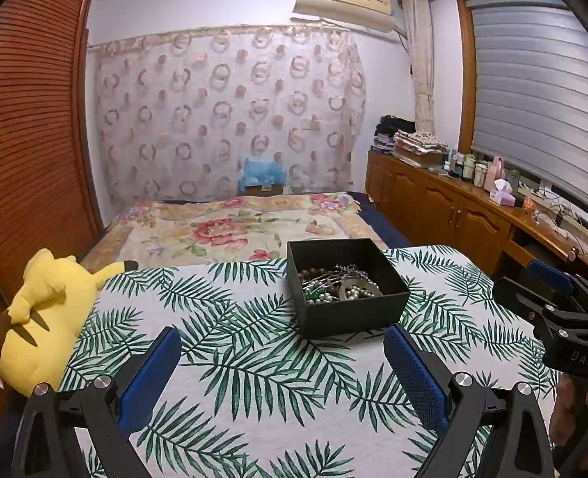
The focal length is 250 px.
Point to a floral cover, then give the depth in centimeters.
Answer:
[234,228], 116.0 centimeters

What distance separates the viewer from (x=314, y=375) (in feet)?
0.759

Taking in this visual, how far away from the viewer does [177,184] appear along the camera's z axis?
194.6 centimetres

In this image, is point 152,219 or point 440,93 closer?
point 152,219

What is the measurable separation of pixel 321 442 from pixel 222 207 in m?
1.326

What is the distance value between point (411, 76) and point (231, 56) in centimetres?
164.8

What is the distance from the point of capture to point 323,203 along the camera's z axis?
1466 millimetres

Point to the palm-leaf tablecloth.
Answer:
(267, 388)

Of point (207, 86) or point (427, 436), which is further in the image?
point (207, 86)

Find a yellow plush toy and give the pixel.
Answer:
(44,306)

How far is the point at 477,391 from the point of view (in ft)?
0.174

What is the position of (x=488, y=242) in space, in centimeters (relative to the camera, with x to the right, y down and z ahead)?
(104.8, -0.3, 106.4)

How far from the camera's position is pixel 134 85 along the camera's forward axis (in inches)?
57.45

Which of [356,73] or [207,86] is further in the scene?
[356,73]

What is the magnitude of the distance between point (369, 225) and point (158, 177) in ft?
5.597

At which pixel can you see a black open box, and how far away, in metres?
(355,312), 0.262 metres

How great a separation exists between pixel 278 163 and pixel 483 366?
81.76 inches

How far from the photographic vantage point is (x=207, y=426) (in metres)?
0.170

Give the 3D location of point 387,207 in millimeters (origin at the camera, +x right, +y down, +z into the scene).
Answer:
(796, -272, 2050)

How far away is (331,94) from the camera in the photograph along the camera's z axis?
1.885 meters

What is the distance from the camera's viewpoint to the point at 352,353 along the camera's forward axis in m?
0.256
